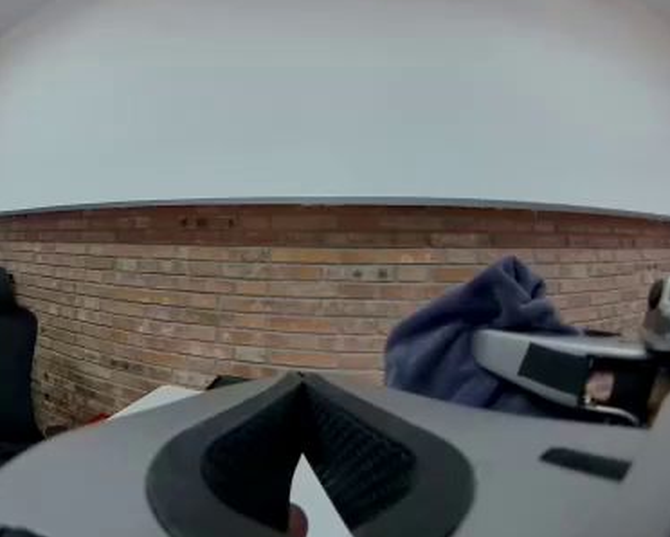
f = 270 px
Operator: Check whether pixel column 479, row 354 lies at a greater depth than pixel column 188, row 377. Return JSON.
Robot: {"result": false}
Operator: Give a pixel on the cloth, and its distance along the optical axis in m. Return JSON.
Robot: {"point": [463, 332], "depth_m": 0.17}
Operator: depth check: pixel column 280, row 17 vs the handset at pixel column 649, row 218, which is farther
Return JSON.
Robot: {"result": null}
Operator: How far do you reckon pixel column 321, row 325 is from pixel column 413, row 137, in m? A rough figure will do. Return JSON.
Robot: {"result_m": 0.68}
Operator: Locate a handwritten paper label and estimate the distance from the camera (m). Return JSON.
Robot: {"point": null, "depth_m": null}
